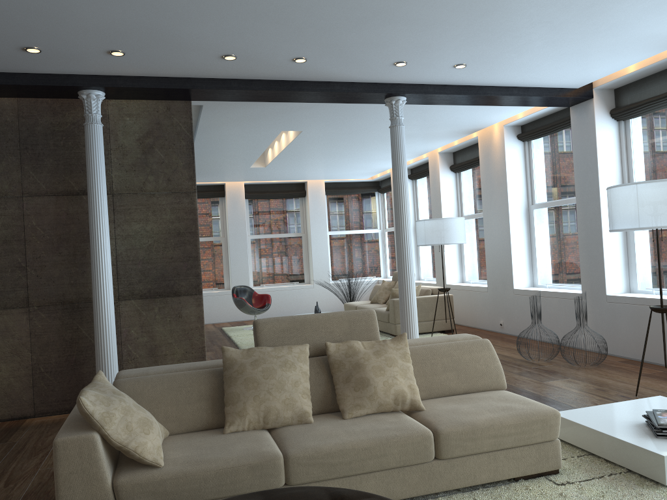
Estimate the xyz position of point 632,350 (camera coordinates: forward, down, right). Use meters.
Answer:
(6.15, 1.07, 3.18)

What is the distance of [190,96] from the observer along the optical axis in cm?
550

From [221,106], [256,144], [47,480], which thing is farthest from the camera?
[256,144]

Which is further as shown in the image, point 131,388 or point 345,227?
point 345,227

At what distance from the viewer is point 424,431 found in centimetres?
297

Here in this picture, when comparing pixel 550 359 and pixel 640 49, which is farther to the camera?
pixel 550 359

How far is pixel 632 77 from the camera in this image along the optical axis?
614 cm

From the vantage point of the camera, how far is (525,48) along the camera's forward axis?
5.01 m

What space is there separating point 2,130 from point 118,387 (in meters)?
3.28

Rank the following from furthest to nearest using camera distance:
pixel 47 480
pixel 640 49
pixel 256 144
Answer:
pixel 256 144, pixel 640 49, pixel 47 480

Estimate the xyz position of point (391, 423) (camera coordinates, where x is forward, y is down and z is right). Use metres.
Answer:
(3.09, 0.93, 0.31)

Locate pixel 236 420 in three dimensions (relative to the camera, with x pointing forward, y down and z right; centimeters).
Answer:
(308, 91, -52)

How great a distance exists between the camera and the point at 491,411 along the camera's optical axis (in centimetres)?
321

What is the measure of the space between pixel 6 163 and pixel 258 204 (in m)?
7.92

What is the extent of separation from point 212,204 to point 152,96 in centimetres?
739

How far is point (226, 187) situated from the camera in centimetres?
1247

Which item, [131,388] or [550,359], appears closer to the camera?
[131,388]

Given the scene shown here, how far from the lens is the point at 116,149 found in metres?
5.47

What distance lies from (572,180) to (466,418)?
524 centimetres

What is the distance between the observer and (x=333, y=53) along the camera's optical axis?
484 centimetres

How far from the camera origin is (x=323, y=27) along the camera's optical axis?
4290 mm

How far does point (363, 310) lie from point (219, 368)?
37.8 inches

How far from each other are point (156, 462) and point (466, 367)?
196 cm
